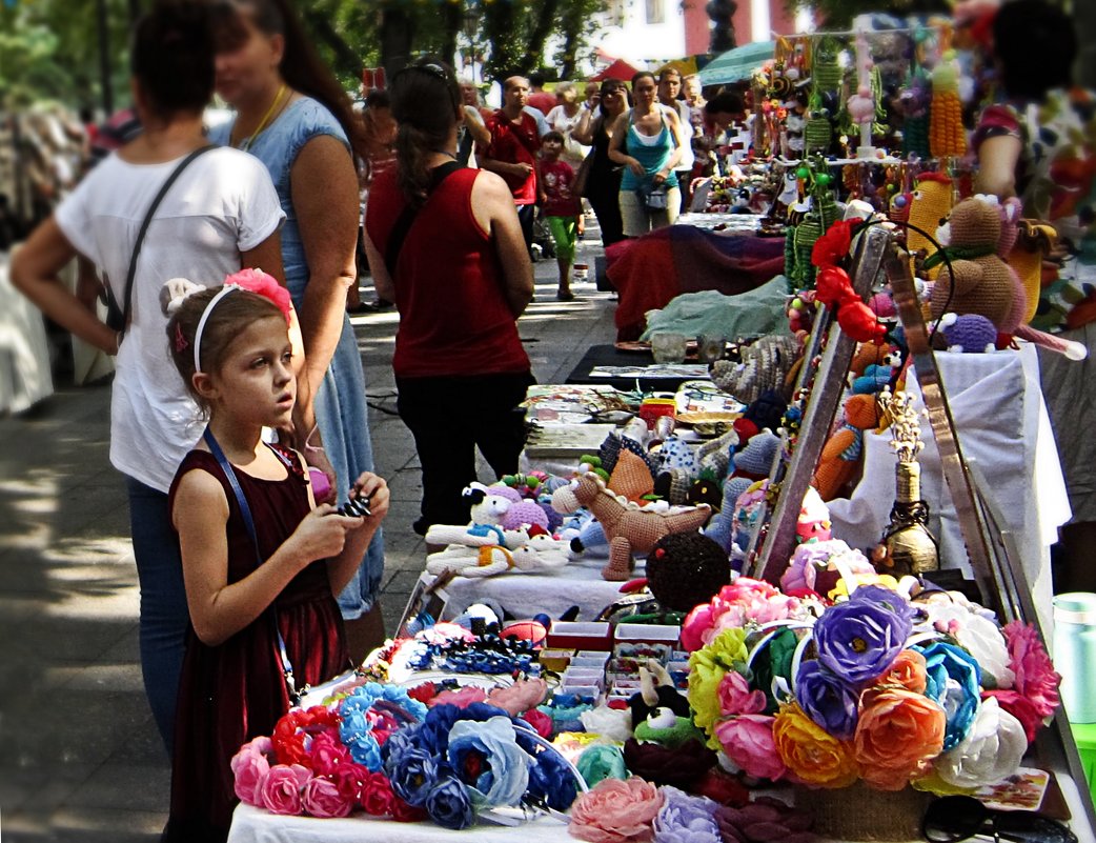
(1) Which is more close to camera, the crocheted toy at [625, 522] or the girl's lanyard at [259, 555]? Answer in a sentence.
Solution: Of the crocheted toy at [625, 522] and the girl's lanyard at [259, 555], the one in front from the camera's view is the girl's lanyard.
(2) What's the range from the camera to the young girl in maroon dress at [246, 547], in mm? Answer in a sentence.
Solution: The young girl in maroon dress at [246, 547] lies at roughly 2783 mm from the camera.
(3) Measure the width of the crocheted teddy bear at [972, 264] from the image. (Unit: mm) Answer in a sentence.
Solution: The crocheted teddy bear at [972, 264] has a width of 159 mm.
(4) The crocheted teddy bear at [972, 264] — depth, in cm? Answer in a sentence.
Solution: From the viewpoint of this photo, the crocheted teddy bear at [972, 264] is 400.6 cm away.
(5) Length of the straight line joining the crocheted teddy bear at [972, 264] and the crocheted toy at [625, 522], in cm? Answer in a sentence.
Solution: Measured in 3D, the distance from the crocheted teddy bear at [972, 264] to the crocheted toy at [625, 522] is 92.3 cm.
